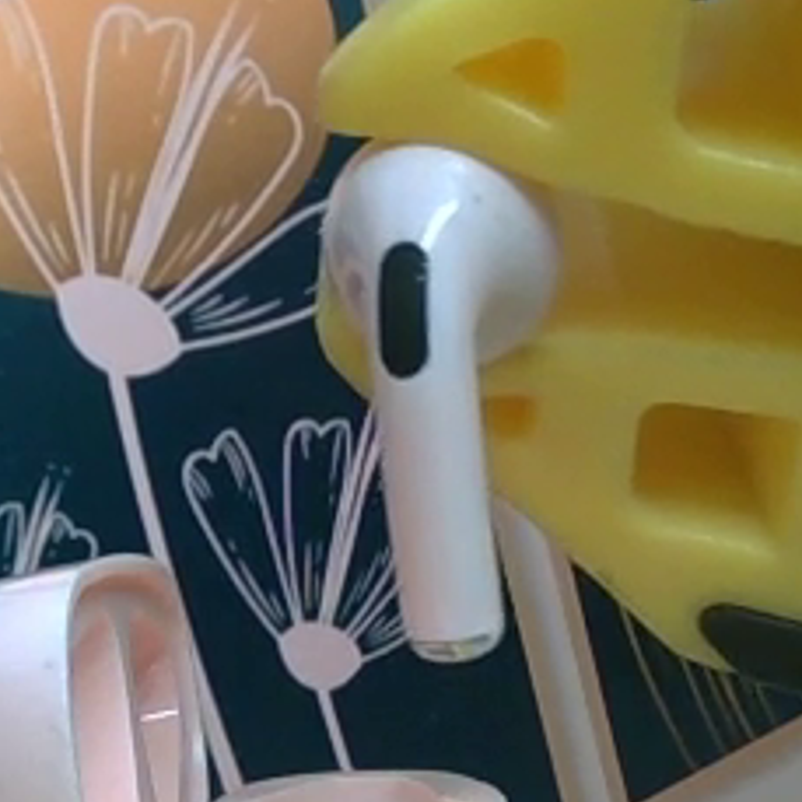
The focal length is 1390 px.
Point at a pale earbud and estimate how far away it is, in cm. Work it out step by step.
Position in the image: (436, 239)
Edge pixels: (439, 152), (439, 660)
Span in the image = 660 - 152 = 508 px
Actual span ≈ 3.0 cm
Distance from the camera = focal length * actual span / span in the image = 1390 * 3.0 / 508 = 8.2 cm
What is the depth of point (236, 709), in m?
0.601
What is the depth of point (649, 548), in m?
0.096
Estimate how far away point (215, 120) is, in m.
0.619
